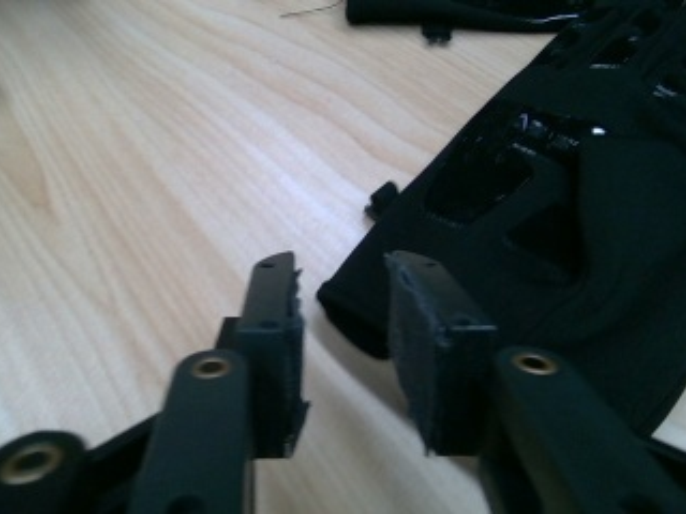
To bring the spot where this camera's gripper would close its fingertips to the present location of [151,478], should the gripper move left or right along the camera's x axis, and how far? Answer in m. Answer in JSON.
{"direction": "left", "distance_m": 0.020}

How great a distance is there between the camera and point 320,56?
0.206 metres

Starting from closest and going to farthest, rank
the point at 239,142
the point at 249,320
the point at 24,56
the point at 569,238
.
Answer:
1. the point at 249,320
2. the point at 569,238
3. the point at 239,142
4. the point at 24,56

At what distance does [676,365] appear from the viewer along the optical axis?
4.89 inches

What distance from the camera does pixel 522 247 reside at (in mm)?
144

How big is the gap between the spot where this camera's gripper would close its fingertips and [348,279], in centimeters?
1.1

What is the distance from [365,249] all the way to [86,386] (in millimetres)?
87

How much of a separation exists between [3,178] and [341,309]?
0.136 meters

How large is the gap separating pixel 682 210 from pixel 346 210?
0.340ft

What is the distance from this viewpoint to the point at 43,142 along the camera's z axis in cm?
17.1

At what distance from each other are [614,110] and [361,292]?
0.126 m

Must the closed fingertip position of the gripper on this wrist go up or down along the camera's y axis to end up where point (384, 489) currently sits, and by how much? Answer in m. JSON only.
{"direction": "down", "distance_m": 0.053}

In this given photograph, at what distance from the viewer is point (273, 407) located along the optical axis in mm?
75

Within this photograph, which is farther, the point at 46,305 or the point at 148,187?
the point at 148,187

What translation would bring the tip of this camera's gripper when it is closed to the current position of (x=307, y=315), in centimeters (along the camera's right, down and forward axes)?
(-1.0, 1.2, 3.0)

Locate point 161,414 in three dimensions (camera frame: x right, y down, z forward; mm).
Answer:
(-24, 21, 59)

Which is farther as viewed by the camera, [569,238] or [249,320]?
[569,238]

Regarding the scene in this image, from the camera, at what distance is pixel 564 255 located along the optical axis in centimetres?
14.4

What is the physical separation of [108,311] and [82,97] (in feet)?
0.339

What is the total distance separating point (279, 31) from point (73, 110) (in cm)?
9.8

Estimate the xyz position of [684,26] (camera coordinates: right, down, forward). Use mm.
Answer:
(134, -91, 195)

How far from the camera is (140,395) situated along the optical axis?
0.126 meters

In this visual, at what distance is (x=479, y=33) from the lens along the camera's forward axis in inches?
8.61

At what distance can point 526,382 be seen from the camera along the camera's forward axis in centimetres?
6.6

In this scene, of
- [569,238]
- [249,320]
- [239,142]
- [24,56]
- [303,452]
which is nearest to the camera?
[249,320]

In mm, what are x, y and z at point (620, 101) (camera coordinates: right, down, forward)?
(100, -56, 176)

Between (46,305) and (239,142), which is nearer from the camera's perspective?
(46,305)
